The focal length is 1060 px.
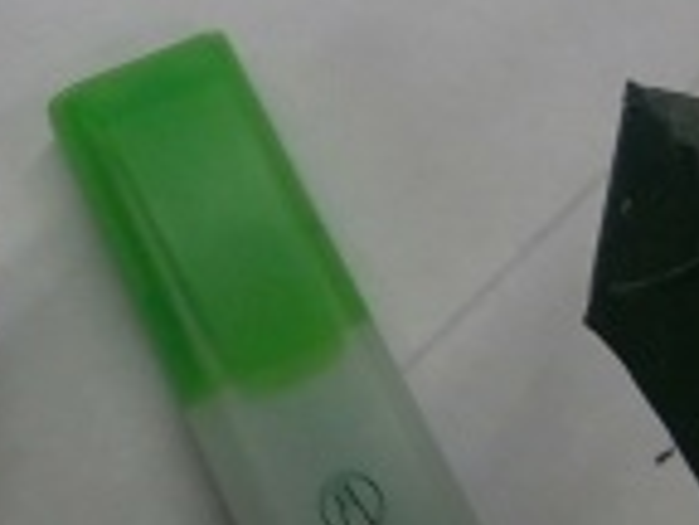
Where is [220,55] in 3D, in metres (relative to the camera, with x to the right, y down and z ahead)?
(-0.015, -0.024, 0.124)

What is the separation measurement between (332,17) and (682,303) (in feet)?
0.211

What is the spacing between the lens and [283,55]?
14.0 centimetres

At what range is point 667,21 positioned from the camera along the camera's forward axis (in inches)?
6.06

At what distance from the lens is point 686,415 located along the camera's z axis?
0.101 meters

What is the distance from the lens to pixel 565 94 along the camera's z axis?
14.7 cm

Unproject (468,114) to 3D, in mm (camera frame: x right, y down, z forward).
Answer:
(15, -20, 143)

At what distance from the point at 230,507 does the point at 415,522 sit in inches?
0.80

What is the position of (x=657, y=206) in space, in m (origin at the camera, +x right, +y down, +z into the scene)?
(0.029, -0.005, 0.105)

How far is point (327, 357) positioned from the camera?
0.386 feet

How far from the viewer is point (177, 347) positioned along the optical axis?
0.117m

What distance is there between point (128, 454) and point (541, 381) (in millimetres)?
52

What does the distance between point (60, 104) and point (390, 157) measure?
44 millimetres

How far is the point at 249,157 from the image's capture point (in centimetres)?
12.0

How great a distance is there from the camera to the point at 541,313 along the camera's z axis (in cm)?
13.9

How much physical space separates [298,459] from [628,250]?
0.041m

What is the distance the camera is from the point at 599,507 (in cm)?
13.5
